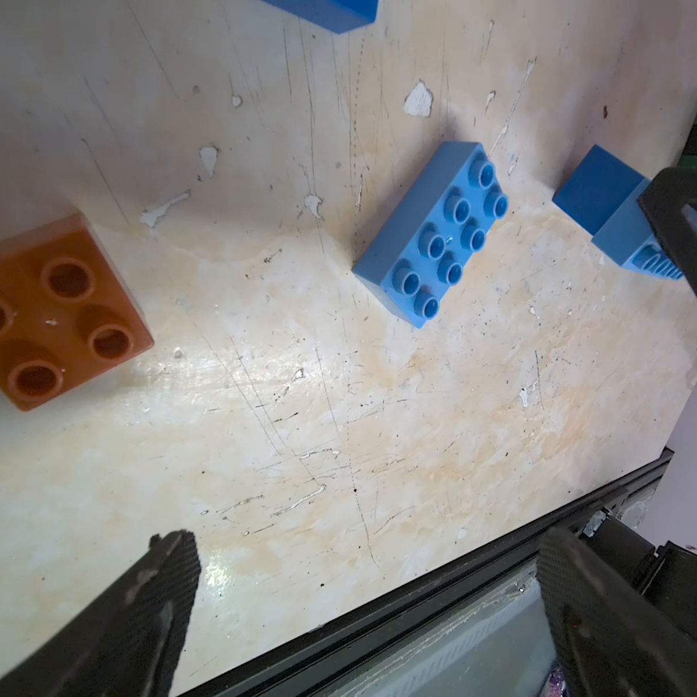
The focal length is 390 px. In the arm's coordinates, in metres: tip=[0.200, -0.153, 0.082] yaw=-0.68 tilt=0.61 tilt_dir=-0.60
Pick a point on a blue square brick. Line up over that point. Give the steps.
Blue square brick: pixel (423, 248)
Going straight down, the gripper lands at: (253, 407)
Error right in the picture ≈ 0.062 m
Error up in the picture ≈ 0.054 m
Picture right, in the arm's axes = (cos(yaw), sin(yaw)) = (cos(-0.68), sin(-0.68)) = (0.778, -0.629)
Picture up, in the arm's axes = (-sin(yaw), cos(yaw)) = (0.629, 0.778)
Move = error right × picture right + error up × picture up = 0.062 × (0.778, -0.629) + 0.054 × (0.629, 0.778) = (0.082, 0.003) m
Goal = tip + move = (0.200, -0.153) + (0.082, 0.003) = (0.282, -0.150) m
Length of the move = √(0.082² + 0.003²) = 0.082 m
Lined up before moving (within 0.02 m)? 0.082 ≥ 0.02, so no
